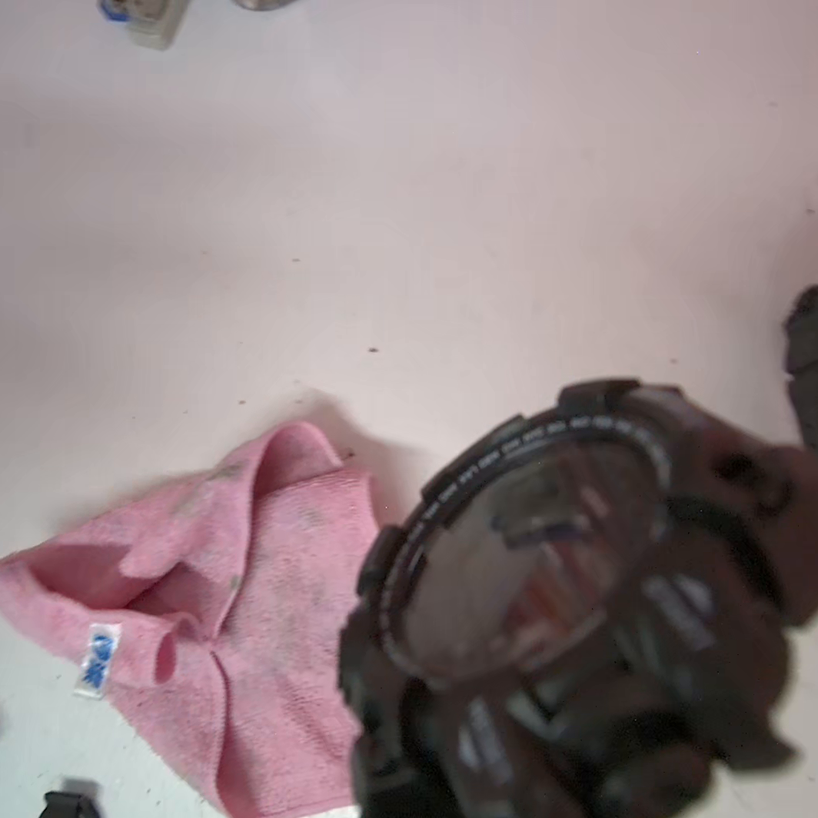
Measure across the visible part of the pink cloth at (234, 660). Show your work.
Real size ≈ 16.6 cm
Edges: (155, 493), (308, 814)
Size in pixels = √((308 − 155)² + (814 − 493)²) = 356 px
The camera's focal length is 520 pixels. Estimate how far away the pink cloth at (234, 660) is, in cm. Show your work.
Depth = focal length × real size / size in pixels = 520 × 16.6 / 356 = 24.2 cm
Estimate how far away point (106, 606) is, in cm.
25.2
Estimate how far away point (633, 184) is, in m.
0.248
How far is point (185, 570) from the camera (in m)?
0.263
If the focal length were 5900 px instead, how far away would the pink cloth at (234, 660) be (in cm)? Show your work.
Depth = focal length × real size / size in pixels = 5900 × 16.6 / 356 = 275.1 cm
